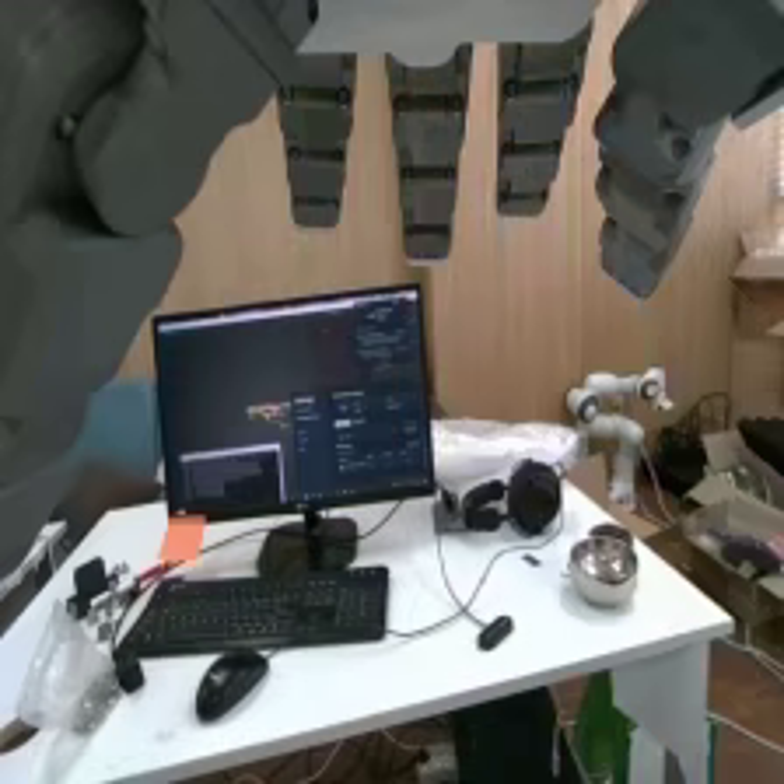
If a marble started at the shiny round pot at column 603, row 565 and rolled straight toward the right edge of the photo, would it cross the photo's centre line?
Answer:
no
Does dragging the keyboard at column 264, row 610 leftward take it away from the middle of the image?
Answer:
yes
